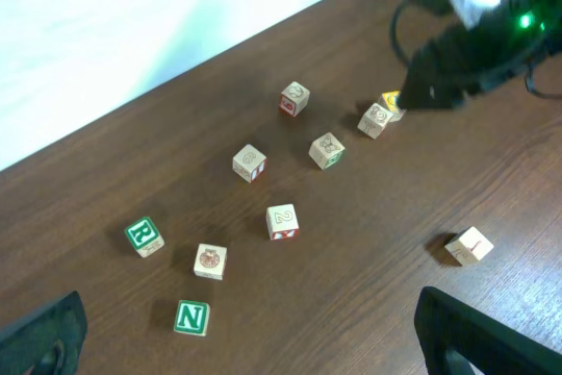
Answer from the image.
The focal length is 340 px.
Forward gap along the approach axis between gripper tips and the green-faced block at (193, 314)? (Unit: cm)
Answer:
17.6cm
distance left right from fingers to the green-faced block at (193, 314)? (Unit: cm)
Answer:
Left by 5.9cm
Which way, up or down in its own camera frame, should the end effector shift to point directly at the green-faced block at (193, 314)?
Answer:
Down
